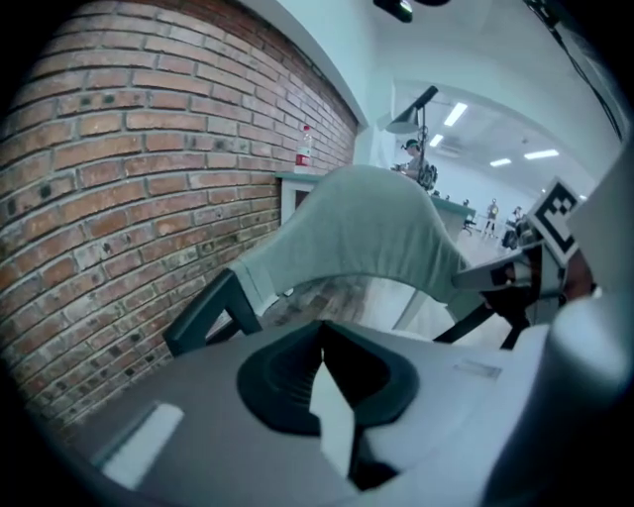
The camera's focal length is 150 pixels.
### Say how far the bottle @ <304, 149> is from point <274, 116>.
approximately 20.0 cm

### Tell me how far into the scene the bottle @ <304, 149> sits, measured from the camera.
approximately 60.8 cm

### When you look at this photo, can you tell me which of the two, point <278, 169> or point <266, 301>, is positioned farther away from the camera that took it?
point <278, 169>

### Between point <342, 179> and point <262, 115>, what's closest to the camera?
point <342, 179>

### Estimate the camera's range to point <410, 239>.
approximately 32.3 cm

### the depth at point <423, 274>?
approximately 31.9 cm

